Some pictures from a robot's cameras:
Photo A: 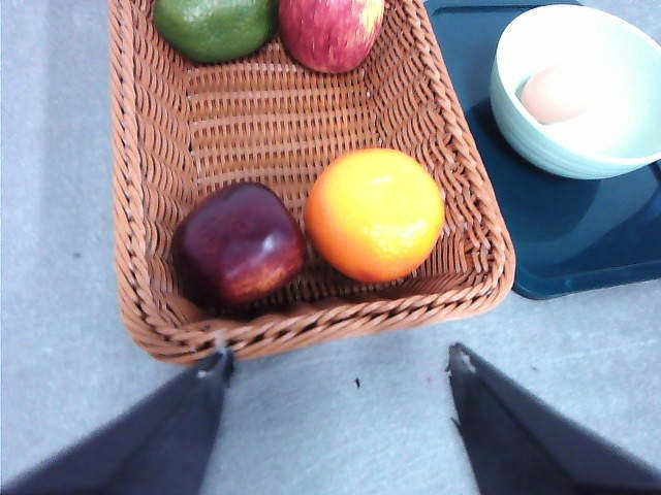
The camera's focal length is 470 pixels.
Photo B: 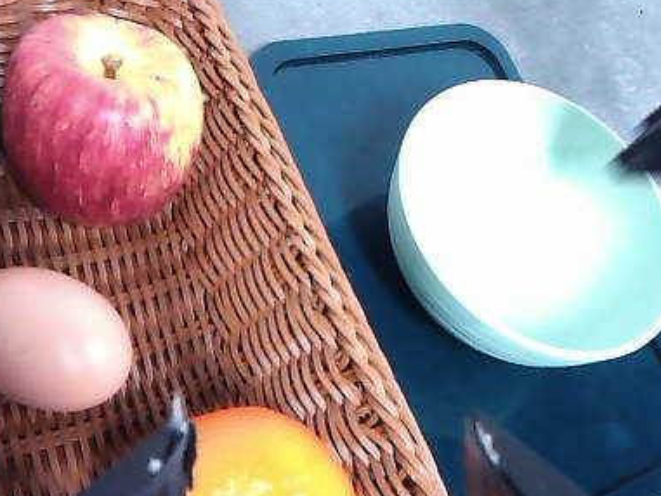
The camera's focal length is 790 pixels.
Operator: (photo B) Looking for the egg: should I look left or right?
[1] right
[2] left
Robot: 2
